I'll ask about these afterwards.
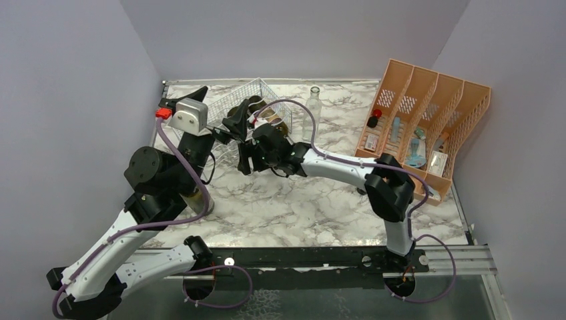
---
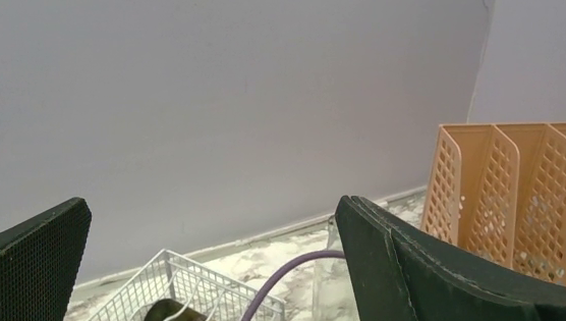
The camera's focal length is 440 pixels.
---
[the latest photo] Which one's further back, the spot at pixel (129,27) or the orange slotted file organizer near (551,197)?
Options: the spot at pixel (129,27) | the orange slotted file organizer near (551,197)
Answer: the orange slotted file organizer near (551,197)
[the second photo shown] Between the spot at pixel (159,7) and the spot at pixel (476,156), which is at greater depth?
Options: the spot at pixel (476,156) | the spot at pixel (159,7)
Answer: the spot at pixel (476,156)
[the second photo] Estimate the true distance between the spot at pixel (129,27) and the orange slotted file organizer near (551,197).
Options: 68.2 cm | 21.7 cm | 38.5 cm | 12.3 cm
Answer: 68.2 cm
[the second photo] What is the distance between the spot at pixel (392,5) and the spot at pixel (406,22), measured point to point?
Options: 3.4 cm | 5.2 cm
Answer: 5.2 cm
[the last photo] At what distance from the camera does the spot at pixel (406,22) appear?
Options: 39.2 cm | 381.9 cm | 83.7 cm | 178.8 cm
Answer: 83.7 cm
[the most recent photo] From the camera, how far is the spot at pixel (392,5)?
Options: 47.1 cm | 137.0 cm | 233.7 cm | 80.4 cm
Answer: 80.4 cm
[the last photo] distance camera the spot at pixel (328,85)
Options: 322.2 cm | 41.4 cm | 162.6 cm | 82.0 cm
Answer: 82.0 cm
